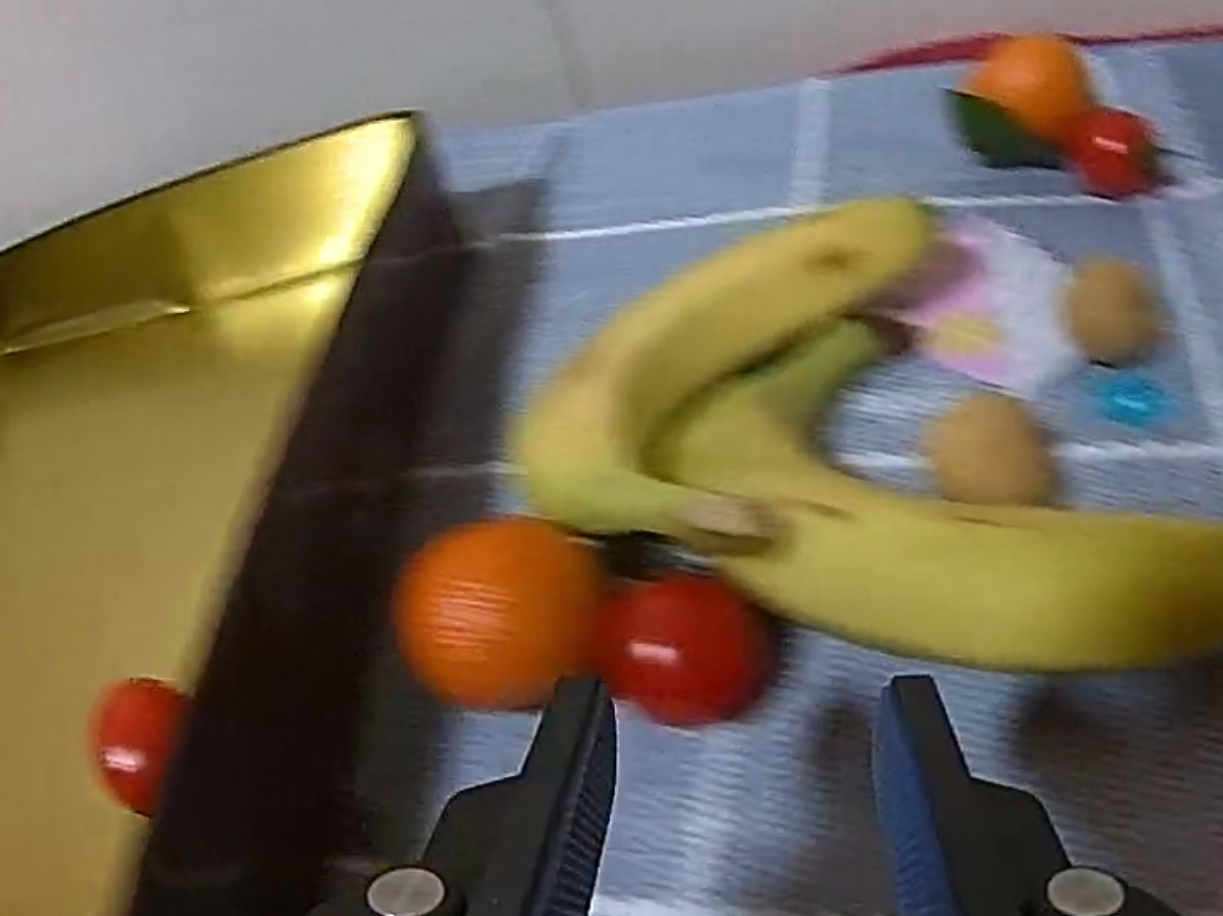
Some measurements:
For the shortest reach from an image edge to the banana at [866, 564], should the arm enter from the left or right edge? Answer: Right.
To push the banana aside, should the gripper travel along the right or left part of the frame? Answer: Right.
